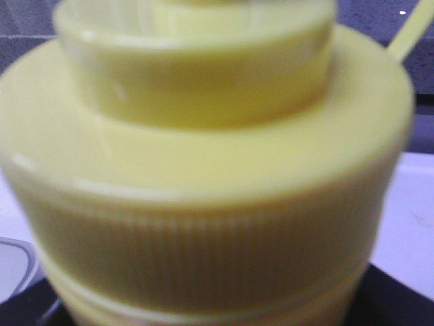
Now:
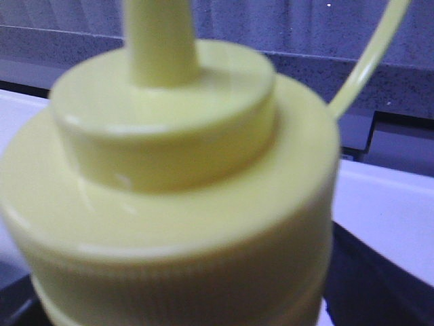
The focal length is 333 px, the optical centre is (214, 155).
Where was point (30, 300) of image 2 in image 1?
on the gripper
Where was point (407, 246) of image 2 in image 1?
[384, 229]
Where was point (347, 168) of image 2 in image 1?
hidden
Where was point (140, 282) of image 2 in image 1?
moved
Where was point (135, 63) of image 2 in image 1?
out of view
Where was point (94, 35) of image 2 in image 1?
[9, 36]
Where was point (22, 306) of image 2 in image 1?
on the gripper
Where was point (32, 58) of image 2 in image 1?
out of view
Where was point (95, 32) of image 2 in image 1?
[9, 32]
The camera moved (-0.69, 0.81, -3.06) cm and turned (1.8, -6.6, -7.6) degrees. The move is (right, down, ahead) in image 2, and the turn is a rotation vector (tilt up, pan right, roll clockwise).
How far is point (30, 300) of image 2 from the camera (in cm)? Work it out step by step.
Same point in image 1: it moves with the camera, so can't triangulate
Estimated depth ≈ 6.9 cm
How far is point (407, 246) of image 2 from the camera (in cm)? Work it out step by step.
Same point in image 1: (384, 229)
Lens distortion: small
Without the rotation = (384, 229) rotated by (-1.8, 6.6, 7.6) degrees = (424, 272)
Disparity in y = 272 − 246 = 26 px
Pixels from centre = 272 − 155 = 117 px
Depth = (focal length × move down − pixels from centre × move ahead) / disparity = (333 × 0.81 − 117 × (-3.06)) / 26 = (269.73 − (-358.02)) / 26 = 627.75 / 26 = 24.1 cm
